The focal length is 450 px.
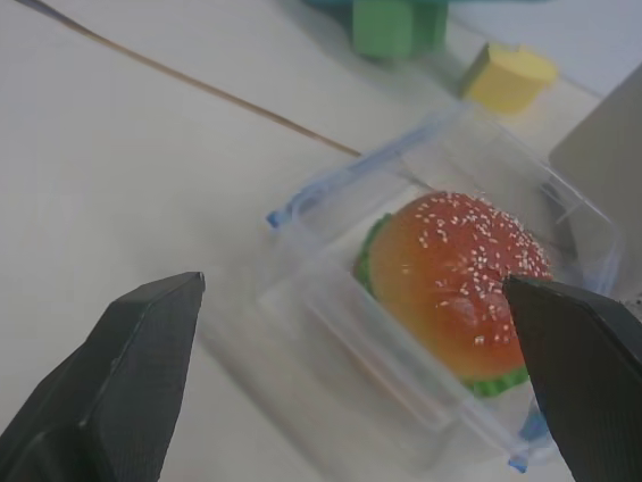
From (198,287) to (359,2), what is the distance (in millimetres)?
330

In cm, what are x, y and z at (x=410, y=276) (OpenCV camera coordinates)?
(3.7, 1.5, 18.3)

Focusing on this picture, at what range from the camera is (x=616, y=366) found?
6.4 cm

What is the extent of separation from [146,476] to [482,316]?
13.9cm

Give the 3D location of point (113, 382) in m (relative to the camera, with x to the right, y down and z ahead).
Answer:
(-0.028, 0.019, 0.060)

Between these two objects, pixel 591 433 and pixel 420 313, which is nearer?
pixel 591 433

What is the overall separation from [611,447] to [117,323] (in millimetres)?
77

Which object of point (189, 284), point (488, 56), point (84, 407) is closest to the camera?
point (84, 407)

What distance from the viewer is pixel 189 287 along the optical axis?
9.3 centimetres

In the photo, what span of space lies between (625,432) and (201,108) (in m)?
0.25

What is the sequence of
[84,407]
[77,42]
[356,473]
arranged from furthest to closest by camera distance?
[77,42] > [356,473] > [84,407]

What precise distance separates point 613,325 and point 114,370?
0.07 m

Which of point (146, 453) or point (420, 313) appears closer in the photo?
point (146, 453)

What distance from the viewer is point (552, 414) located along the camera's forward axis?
0.261 ft

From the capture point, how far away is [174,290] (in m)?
0.08

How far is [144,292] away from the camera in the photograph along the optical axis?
8.0 cm

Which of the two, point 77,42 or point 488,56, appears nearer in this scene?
point 77,42

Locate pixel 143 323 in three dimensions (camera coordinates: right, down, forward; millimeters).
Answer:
(-28, 13, 70)

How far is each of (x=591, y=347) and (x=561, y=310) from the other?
0.01 m

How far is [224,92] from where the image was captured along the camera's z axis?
10.87 inches

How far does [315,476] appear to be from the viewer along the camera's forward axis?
0.534ft

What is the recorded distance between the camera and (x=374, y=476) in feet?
0.56

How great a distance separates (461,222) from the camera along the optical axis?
7.71 inches
